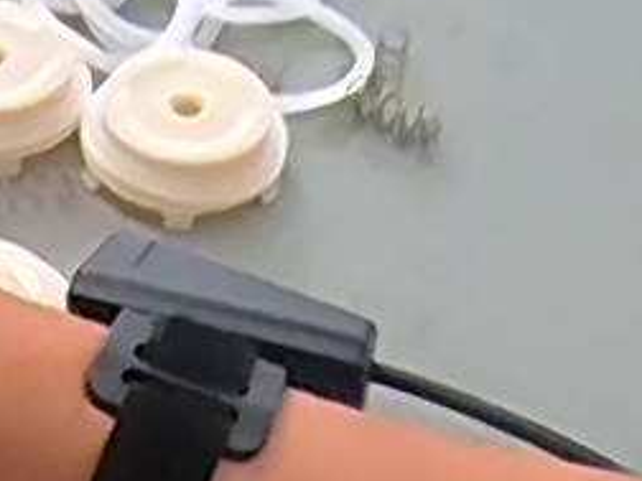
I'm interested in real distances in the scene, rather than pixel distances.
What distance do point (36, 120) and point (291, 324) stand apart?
0.128 m

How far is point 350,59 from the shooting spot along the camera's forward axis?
0.470 meters

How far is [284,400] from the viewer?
11.45 inches

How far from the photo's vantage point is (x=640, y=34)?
500mm

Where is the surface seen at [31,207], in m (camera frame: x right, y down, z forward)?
(-0.081, -0.009, 0.405)

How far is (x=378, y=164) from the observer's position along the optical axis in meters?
0.442

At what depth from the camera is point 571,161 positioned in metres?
0.462

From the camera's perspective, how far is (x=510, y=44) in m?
0.481

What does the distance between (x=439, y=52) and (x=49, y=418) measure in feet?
0.778

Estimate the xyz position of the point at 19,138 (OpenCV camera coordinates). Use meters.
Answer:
(-0.086, -0.029, 0.414)

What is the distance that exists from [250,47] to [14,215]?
0.349 feet

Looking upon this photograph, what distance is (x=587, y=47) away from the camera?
489mm

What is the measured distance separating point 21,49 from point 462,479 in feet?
0.680

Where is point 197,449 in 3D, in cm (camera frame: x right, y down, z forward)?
(-2.3, 3.9, 27.3)

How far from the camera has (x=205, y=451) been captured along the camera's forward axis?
0.896ft

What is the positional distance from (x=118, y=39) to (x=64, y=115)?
4.2cm

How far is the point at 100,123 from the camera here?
410mm
